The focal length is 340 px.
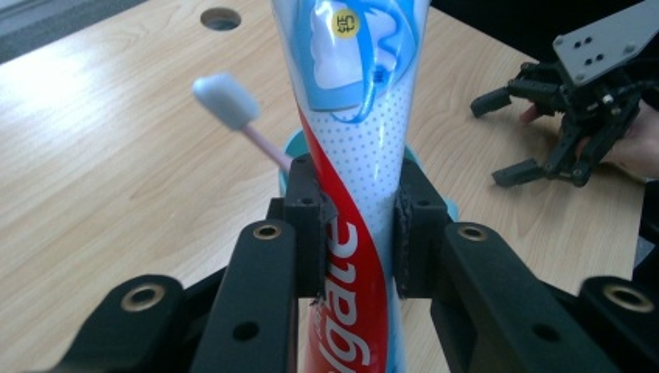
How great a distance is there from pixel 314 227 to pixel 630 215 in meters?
0.41

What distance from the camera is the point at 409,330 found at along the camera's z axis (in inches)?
10.05

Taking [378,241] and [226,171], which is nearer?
[378,241]

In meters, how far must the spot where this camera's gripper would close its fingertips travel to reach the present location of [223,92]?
0.07

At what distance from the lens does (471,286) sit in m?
0.06

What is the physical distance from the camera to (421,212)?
3.17 inches

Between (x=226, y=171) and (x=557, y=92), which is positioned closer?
(x=226, y=171)

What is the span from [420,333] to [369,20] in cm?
24.1

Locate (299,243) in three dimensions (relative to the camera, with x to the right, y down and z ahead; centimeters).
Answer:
(-0.7, 1.4, 8.2)

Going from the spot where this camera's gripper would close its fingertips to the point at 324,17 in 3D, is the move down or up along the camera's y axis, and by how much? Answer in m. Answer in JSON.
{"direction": "up", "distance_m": 0.039}

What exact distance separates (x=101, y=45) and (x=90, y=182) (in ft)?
0.58

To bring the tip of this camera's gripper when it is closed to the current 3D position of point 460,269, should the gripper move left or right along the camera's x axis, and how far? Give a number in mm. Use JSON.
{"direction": "right", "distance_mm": 16}

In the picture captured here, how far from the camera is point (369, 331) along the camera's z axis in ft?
0.31

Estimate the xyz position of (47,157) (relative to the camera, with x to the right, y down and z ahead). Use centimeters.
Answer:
(-24.0, -2.5, 28.4)

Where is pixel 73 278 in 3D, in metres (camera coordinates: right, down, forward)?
(-0.182, 0.066, 0.238)

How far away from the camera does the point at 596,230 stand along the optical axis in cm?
33.2

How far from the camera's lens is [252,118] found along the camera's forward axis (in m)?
0.15

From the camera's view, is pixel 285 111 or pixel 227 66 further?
pixel 227 66

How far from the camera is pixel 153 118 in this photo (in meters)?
0.32

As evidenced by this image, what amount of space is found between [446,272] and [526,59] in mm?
508

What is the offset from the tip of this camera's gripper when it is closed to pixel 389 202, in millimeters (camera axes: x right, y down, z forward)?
(6, 2, -22)

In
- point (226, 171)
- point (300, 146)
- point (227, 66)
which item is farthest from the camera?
point (227, 66)

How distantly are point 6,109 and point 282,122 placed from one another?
246 millimetres

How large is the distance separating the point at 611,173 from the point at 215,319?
1.538 ft

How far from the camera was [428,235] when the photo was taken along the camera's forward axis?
8.2 cm

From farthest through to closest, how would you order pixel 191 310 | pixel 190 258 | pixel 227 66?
pixel 227 66 > pixel 190 258 > pixel 191 310

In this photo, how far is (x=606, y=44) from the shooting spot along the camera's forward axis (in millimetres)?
261
